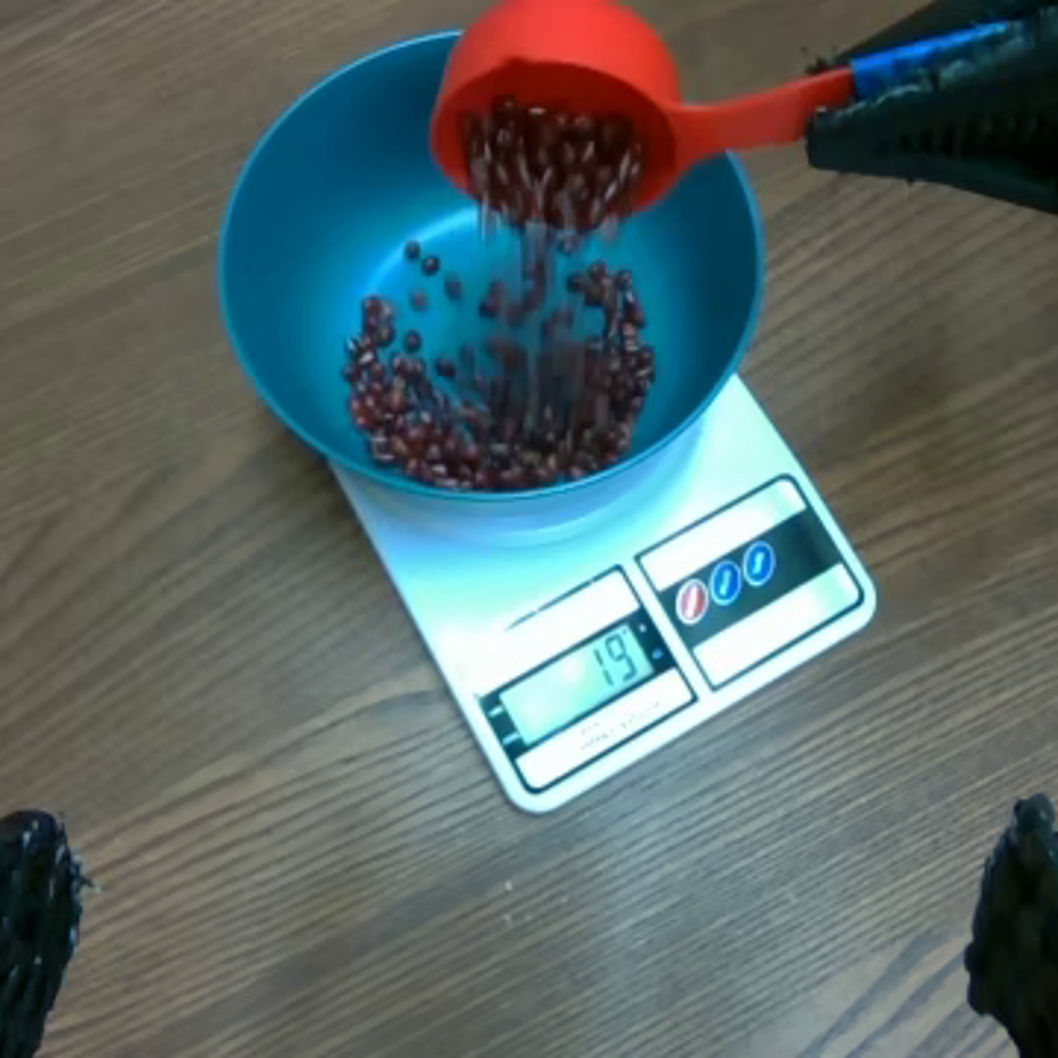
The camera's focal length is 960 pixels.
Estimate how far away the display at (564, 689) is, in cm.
33.3
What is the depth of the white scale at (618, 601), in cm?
35.4
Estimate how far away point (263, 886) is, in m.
0.33
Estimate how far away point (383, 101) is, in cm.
32.4
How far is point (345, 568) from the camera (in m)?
0.36
